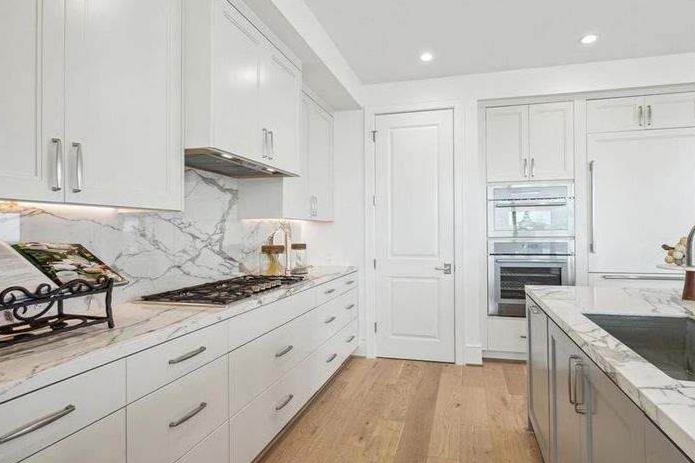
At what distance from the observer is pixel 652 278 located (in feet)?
10.2

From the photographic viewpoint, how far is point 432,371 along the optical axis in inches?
131

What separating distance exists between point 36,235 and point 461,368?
313cm

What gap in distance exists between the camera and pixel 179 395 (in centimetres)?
146

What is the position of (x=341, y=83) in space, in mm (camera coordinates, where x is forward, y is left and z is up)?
(3183, 38, 1263)

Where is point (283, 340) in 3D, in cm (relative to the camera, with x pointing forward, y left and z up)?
(222, 36, -62)

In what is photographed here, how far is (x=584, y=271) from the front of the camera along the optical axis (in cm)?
329

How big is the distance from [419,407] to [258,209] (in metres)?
1.85

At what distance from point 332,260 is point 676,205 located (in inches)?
124

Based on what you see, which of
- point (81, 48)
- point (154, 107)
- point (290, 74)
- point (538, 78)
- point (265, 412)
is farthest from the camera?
point (538, 78)

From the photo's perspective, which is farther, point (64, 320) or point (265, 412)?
point (265, 412)

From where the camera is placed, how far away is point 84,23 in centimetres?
140

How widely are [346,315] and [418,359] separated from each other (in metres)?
0.88

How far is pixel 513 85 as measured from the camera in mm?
3332

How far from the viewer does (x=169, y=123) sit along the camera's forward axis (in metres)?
1.81

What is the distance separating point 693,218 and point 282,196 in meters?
3.48

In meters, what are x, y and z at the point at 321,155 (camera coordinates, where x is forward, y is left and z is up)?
(3.58, 0.23, 0.73)

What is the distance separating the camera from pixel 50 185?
1.31 meters

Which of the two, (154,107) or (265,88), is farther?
(265,88)

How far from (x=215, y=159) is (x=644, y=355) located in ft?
7.55

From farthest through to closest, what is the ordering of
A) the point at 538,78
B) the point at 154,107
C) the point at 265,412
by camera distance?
the point at 538,78 → the point at 265,412 → the point at 154,107

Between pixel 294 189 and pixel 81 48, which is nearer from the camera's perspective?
pixel 81 48

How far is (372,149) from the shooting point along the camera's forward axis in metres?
3.74
